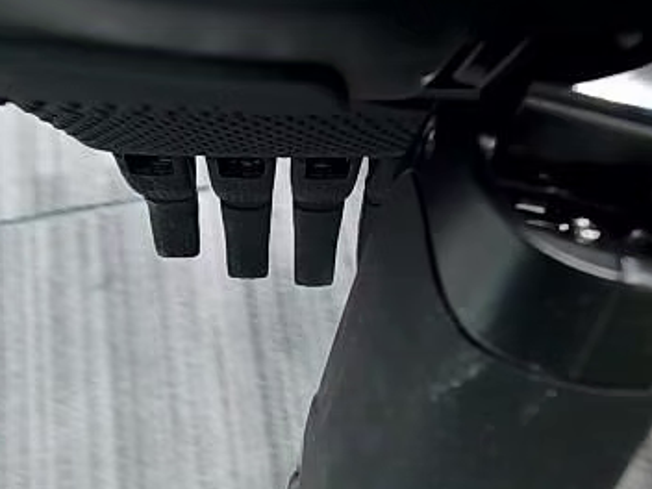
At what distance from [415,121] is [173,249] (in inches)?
4.58

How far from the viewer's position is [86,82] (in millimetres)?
60

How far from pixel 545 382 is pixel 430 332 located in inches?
0.45

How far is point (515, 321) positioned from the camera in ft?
0.170

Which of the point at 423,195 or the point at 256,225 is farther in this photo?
the point at 256,225

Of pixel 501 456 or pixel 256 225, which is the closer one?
pixel 501 456

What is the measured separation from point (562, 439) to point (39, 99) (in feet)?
0.222

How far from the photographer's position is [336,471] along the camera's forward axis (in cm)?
7.4

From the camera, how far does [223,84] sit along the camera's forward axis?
0.060 m

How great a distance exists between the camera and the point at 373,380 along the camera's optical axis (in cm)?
6.5

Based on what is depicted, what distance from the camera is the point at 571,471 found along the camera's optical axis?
5.9cm

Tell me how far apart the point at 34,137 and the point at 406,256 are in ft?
1.703

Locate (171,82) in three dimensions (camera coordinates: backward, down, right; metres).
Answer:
(-0.060, -0.017, -0.017)

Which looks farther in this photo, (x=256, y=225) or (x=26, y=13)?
(x=256, y=225)

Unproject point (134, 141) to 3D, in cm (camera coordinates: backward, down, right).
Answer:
(-8.7, -1.6, -3.0)

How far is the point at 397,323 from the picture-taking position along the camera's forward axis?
0.061 metres

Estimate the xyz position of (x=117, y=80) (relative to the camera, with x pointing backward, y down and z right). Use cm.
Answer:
(-5.9, -1.8, -2.2)

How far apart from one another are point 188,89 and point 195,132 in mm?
20

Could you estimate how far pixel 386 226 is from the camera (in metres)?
0.064

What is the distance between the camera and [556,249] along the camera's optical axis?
0.050 m
